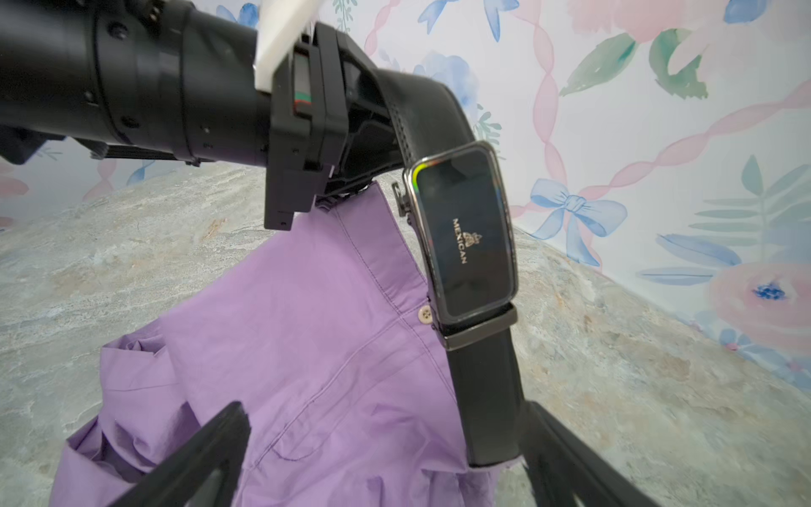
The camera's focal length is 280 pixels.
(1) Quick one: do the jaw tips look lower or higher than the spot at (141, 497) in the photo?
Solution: higher
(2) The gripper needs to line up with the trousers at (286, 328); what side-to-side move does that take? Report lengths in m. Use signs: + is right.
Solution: -0.086
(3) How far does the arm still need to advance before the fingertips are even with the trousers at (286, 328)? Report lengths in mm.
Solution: 122
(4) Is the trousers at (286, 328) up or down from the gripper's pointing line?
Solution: down
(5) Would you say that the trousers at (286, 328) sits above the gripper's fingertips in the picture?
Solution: yes
